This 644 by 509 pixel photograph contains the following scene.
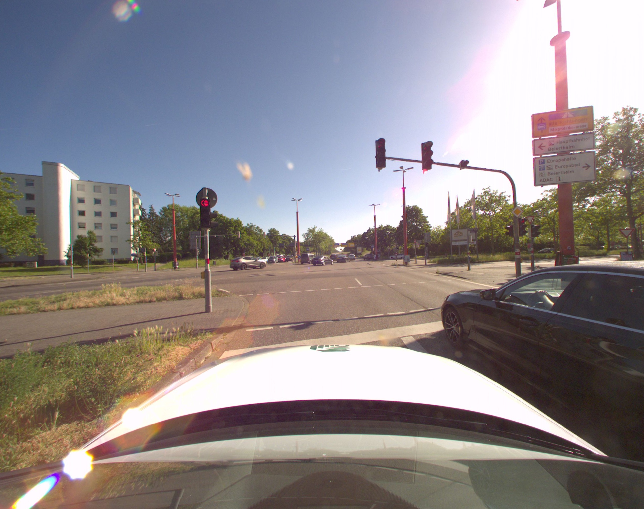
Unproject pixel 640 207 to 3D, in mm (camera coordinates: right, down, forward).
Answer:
(26940, -3851, 20699)

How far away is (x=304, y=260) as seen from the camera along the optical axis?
39.8 metres

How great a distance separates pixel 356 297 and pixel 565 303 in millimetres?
6675

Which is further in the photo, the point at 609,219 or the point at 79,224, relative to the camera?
the point at 79,224

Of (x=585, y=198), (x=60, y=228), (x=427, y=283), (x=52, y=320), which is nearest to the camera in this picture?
(x=52, y=320)

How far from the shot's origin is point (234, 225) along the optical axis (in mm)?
64084

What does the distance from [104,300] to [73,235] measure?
63935 millimetres

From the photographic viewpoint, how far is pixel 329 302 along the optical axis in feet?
25.8

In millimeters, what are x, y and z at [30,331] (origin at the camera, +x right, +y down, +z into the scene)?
(-6723, 1748, 5466)

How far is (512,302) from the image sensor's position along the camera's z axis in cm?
276

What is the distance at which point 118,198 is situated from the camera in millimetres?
56038

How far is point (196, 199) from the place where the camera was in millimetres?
6874

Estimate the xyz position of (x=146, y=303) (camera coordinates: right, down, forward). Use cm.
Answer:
(-651, 180, 870)

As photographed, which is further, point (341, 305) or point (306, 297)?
point (306, 297)

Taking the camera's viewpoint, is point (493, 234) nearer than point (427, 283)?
No

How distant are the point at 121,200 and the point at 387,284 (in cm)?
6880

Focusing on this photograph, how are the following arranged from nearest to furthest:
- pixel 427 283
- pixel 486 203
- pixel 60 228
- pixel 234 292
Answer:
1. pixel 234 292
2. pixel 427 283
3. pixel 486 203
4. pixel 60 228

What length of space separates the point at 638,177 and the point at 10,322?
42097 mm

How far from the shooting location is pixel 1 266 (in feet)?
143

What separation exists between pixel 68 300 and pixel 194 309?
19.2ft

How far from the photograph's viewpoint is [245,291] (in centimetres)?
1092

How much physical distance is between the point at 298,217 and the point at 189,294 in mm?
39925

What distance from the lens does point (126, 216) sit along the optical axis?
56705 millimetres
